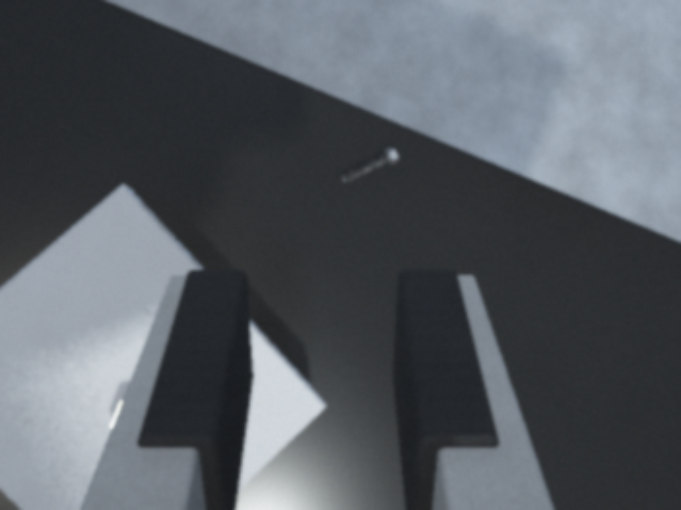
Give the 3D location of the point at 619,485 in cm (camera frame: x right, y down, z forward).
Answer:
(9.6, 7.8, 26.1)

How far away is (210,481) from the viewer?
8.9 cm

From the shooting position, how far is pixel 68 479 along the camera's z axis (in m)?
0.199

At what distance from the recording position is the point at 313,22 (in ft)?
3.298

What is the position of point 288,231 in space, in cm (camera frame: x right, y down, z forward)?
(-1.7, -0.8, 23.6)

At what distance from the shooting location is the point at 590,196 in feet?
3.590

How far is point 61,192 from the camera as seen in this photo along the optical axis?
22.2 centimetres

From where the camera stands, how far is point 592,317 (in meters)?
0.258

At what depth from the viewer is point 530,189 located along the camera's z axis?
0.252 metres

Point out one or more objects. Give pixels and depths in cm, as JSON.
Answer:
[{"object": "box", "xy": [76, 365], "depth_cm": 19.9}, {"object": "bolt", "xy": [371, 165], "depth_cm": 23.7}]

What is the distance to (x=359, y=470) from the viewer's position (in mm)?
243
